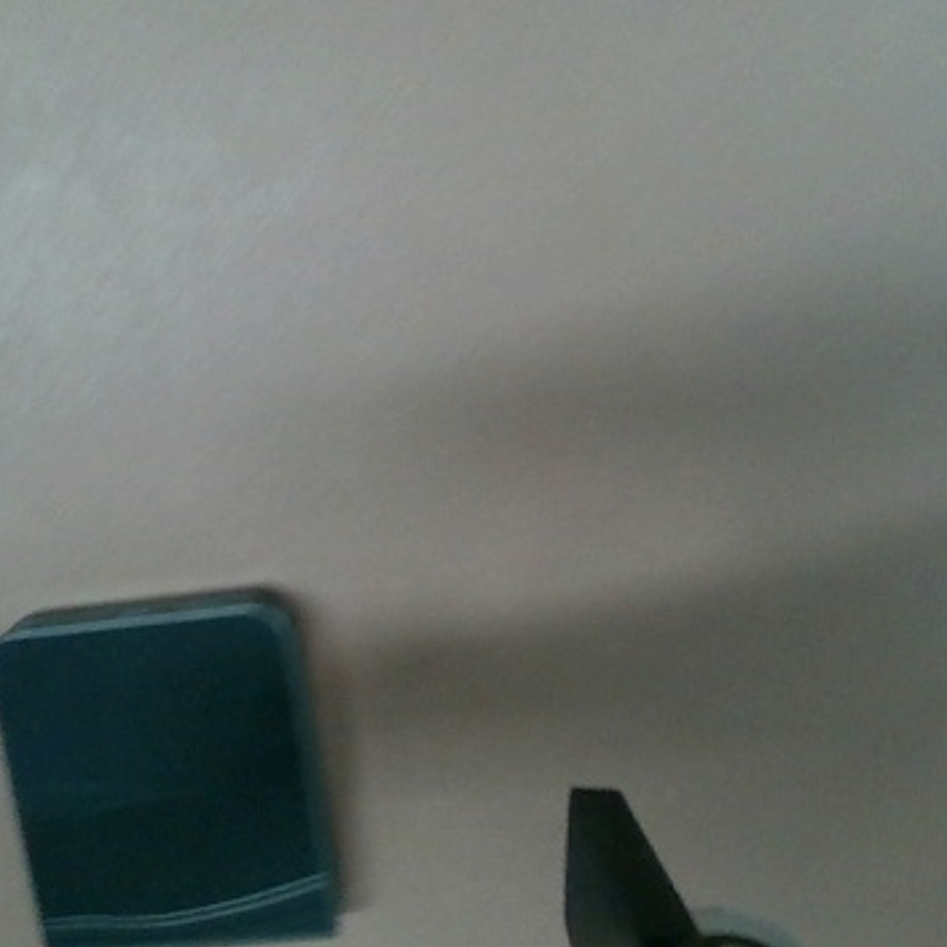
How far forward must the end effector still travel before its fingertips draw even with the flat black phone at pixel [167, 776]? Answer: 7.3 centimeters from the fingertips.
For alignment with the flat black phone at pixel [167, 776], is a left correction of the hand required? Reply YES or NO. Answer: YES.
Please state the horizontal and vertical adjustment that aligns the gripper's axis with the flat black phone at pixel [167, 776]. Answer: Shift 2.8 centimeters left and 2.7 centimeters down.
